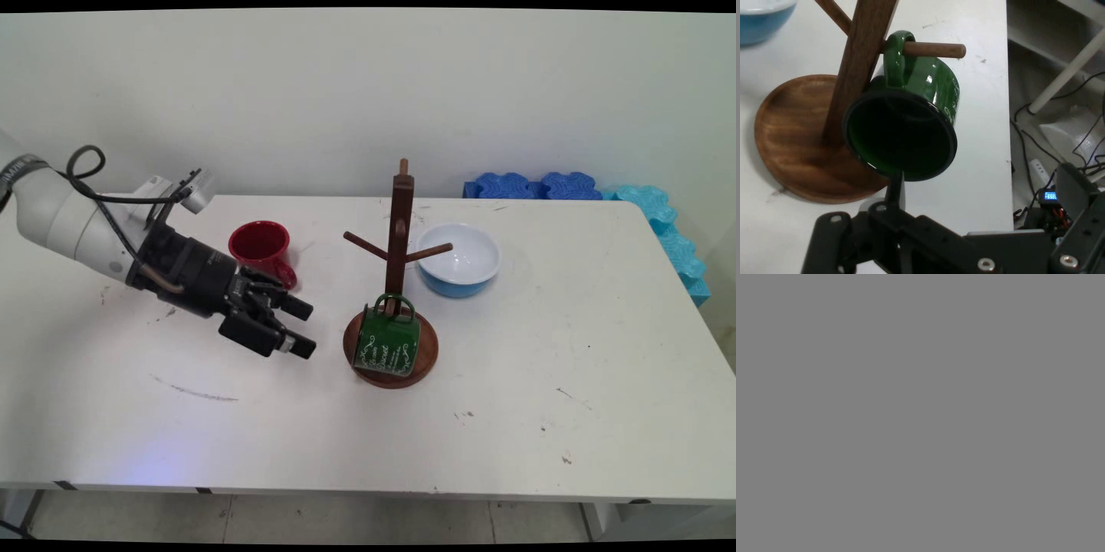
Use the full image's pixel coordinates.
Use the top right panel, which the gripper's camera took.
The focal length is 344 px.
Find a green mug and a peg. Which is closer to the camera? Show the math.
Green mug: at (906, 138), depth ~ 34.1 cm
Peg: at (934, 49), depth ~ 24.9 cm
Depths: 24.9 < 34.1
Closer: peg
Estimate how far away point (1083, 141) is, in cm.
132.3
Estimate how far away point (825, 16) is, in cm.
46.8
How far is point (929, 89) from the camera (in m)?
0.265
